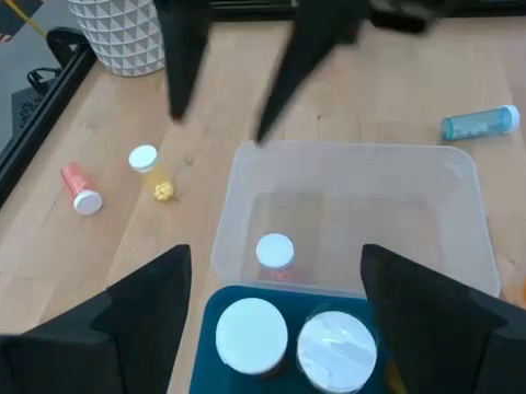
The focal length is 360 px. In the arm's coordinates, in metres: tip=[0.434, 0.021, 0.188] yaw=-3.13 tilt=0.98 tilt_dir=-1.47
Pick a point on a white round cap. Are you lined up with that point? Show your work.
White round cap: pixel (251, 327)
Spot straight below the gripper: (291, 359)
Offset right in the picture ~ -0.023 m
Offset up in the picture ~ 0.015 m
Picture right, in the arm's axes = (cos(yaw), sin(yaw)) = (cos(-3.13), sin(-3.13)) = (-1.000, -0.012)
Picture up, in the arm's axes = (-sin(yaw), cos(yaw)) = (0.012, -1.000)
Move = offset right * picture right + offset up * picture up = -0.023 * (-1.000, -0.012) + 0.015 * (0.012, -1.000) = (0.023, -0.015) m
Target = tip + move = (0.434, 0.021) + (0.023, -0.015) = (0.457, 0.006) m
Distance to move = sqrt(0.023**2 + (-0.015)**2) = 0.027 m
Lined up (within 0.02 m)? 0.027 >= 0.02, so no
